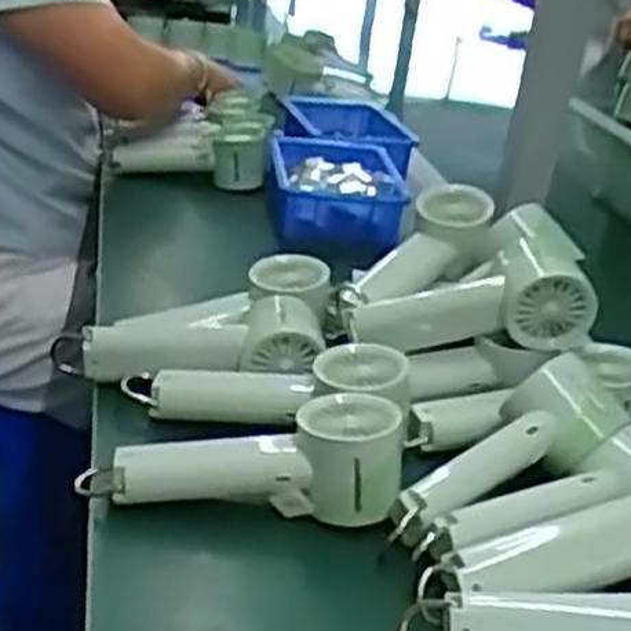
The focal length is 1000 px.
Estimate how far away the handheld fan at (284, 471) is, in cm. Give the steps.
Edges: (88, 469), (397, 499)
Physical size ≈ 19.1 cm
Size in the image = √((397 − 88)² + (499 − 469)²) = 310 px
Distance = focal length × physical size ÷ size in the image = 1000 × 19.1 ÷ 310 = 61.6 cm
